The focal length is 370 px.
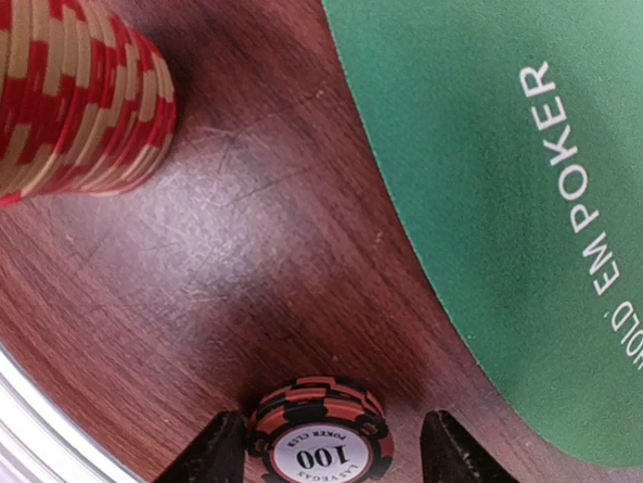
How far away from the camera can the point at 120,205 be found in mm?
85

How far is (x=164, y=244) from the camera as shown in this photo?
0.087 meters

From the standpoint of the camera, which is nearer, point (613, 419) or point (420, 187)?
point (420, 187)

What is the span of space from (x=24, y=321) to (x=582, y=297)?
177 mm

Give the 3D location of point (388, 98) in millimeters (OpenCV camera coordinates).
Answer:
(15, -32, 78)

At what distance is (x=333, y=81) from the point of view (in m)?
0.079

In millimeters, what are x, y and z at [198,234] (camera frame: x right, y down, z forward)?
(-30, -2, 87)

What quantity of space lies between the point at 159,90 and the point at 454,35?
6.8 cm

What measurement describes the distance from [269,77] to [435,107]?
0.039 m

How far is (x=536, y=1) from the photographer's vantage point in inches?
2.79

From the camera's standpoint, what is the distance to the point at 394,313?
0.303ft

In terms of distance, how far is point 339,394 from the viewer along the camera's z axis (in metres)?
0.090

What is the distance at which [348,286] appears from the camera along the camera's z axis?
90 millimetres

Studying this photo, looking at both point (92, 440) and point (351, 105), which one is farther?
point (92, 440)

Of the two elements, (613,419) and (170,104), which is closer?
(170,104)

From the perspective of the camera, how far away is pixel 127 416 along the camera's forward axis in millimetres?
101

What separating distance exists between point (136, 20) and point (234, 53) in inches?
1.18

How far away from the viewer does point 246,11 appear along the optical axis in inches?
2.93

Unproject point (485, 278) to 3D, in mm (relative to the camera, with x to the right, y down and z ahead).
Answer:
(42, 10, 88)

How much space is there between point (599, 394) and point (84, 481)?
0.206 m
